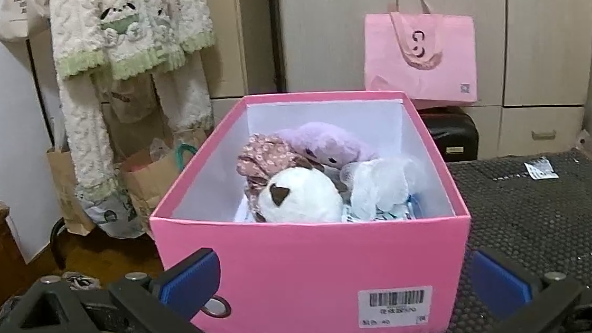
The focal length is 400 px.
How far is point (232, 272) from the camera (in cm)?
24.3
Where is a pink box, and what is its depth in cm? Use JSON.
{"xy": [293, 283], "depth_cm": 24.6}
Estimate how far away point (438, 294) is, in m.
0.250
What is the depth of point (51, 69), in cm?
120.1
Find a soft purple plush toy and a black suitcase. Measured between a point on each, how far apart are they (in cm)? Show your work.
Soft purple plush toy: at (323, 142), depth ≈ 38.0 cm
Black suitcase: at (455, 135), depth ≈ 104.1 cm
Difference in the image plane ≈ 33.3 cm
Depth difference = 104.1 − 38.0 = 66.1 cm
Total distance = √(difference in the image plane² + depth difference²) = √(33.3² + 66.1²) = 74.0 cm
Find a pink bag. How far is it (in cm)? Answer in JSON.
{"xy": [422, 56], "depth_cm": 106.3}
